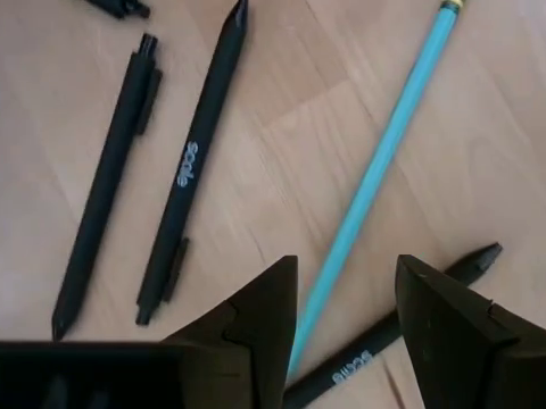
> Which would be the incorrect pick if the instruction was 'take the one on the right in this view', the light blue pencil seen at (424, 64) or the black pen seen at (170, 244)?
the black pen
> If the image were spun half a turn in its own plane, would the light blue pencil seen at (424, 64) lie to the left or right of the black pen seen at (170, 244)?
left
